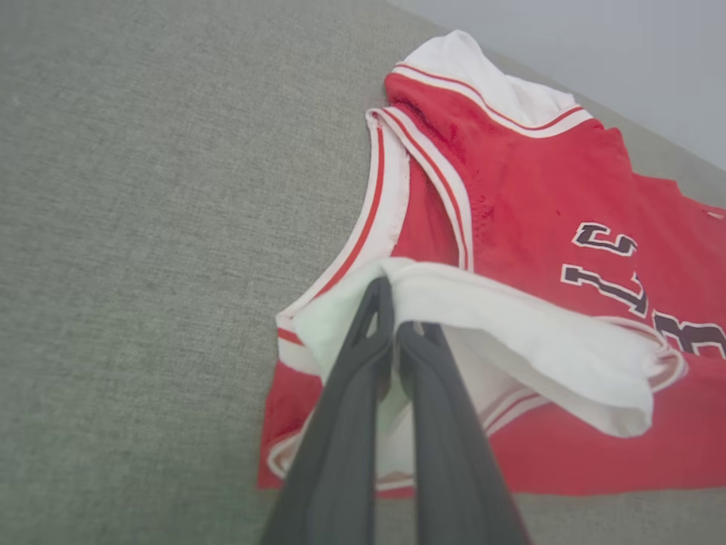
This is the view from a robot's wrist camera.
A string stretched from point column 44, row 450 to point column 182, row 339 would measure 5.2 cm.
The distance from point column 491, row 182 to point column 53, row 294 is 21.5 cm.
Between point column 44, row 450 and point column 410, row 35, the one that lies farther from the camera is point column 410, row 35.
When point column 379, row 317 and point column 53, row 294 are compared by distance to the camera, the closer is point column 379, row 317.
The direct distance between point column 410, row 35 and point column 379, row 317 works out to 31.1 cm.
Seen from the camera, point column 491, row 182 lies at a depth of 22.1 cm.
